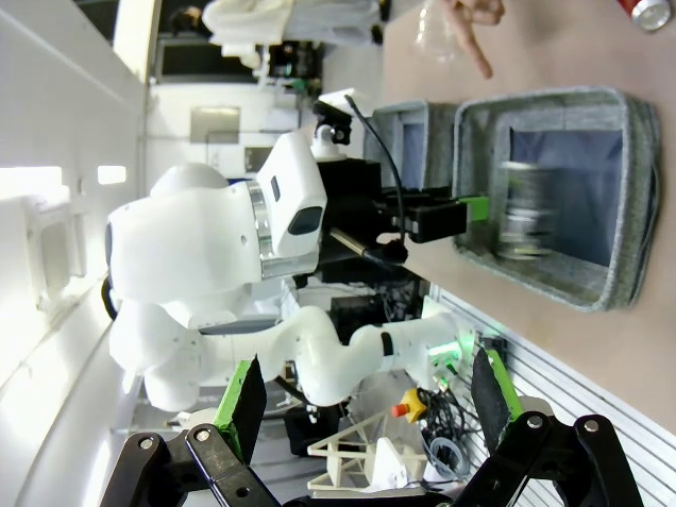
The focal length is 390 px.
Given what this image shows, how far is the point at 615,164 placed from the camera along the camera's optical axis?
34.5 cm

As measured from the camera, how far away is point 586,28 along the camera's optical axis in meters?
0.350

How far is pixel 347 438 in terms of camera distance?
2.411 meters

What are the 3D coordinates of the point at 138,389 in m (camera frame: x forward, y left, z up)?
(4.064, 2.390, -1.621)

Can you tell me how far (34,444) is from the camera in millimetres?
1564

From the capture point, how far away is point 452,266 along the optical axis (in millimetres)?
697

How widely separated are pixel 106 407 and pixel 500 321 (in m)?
3.662

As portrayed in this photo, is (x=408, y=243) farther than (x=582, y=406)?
Yes

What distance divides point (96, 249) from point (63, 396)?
162.9 cm

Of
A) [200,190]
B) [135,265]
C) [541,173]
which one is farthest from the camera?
[541,173]

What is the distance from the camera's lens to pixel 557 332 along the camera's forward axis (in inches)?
17.73

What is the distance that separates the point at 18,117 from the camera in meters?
1.729

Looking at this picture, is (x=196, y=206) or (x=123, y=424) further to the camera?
(x=123, y=424)

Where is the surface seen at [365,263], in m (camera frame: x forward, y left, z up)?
(1.999, -0.139, -0.049)

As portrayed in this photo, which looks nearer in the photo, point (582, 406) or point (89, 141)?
point (582, 406)

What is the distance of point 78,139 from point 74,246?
94.3 centimetres

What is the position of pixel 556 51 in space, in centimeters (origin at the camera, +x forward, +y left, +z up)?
(40.8, -28.7, 26.7)

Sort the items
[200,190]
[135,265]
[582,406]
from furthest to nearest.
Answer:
[582,406], [200,190], [135,265]

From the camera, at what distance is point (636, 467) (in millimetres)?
396

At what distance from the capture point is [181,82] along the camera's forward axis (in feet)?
17.806

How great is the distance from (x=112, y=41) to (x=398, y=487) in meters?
5.903

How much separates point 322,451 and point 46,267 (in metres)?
2.242

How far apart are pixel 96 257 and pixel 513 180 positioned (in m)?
3.777
